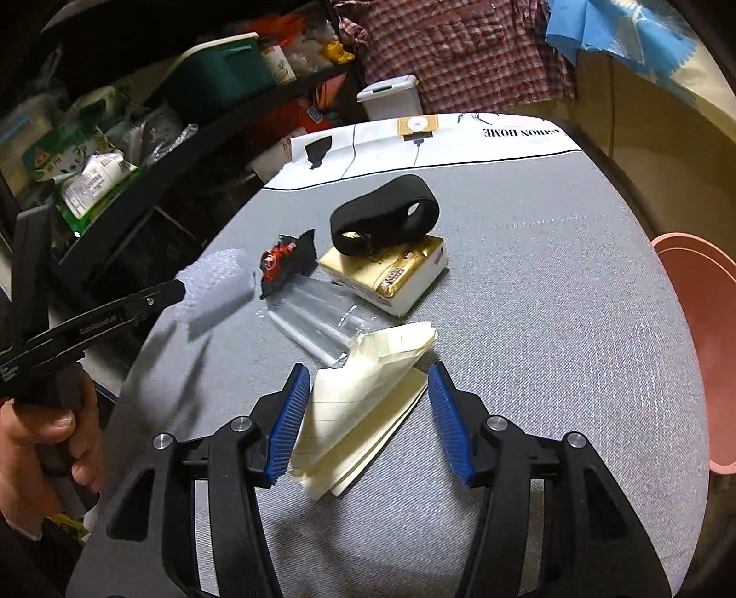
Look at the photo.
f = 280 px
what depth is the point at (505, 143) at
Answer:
I'd estimate 270 mm.
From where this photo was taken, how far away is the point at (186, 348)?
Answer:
I'd say 226 mm.
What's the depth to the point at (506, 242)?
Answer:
The camera is 181 mm from the point at (506, 242).
